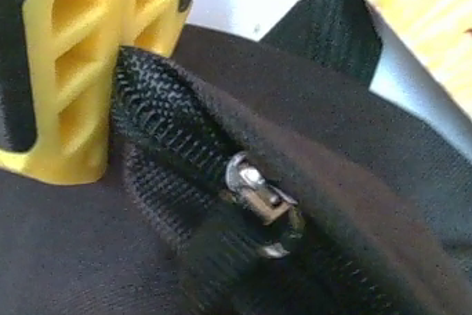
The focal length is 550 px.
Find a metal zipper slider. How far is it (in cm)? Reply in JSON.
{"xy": [253, 192], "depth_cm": 8.8}
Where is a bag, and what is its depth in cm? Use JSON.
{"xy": [400, 296], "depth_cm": 8.3}
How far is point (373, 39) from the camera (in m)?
0.177
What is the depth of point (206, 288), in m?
0.086
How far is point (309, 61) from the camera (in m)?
0.174
